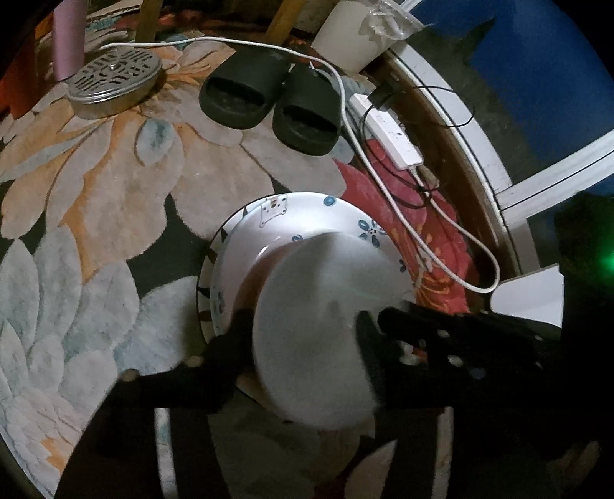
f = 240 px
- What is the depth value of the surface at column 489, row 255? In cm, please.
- Its depth is about 32.1 cm.
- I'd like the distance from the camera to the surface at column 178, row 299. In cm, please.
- About 17.2 cm from the camera.
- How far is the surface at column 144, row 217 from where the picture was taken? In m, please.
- Looks like 0.174 m.
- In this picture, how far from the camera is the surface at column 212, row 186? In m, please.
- I'd estimate 0.215 m.
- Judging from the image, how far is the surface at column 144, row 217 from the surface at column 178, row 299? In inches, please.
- Best guess: 3.2 in.
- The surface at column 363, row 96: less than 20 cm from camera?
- no
